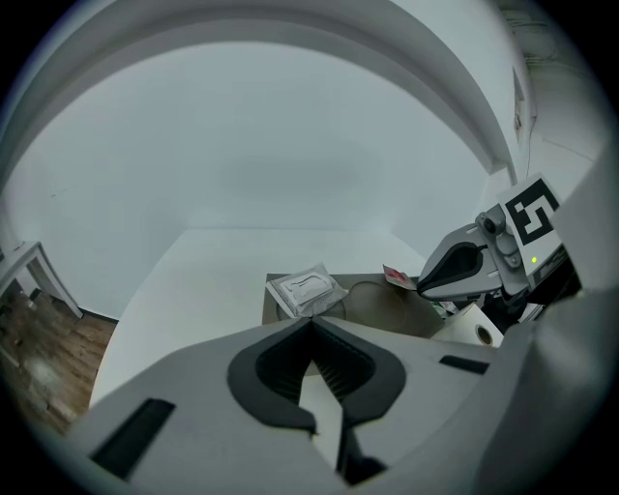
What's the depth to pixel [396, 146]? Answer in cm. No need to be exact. about 41 centimetres
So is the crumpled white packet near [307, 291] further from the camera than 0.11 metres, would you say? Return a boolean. true
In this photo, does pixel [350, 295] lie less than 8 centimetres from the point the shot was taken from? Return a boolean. false
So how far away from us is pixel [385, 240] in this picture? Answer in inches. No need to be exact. about 21 inches
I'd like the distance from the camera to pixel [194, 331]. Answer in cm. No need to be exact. about 16 centimetres
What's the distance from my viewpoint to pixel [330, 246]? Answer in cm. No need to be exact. about 43 centimetres
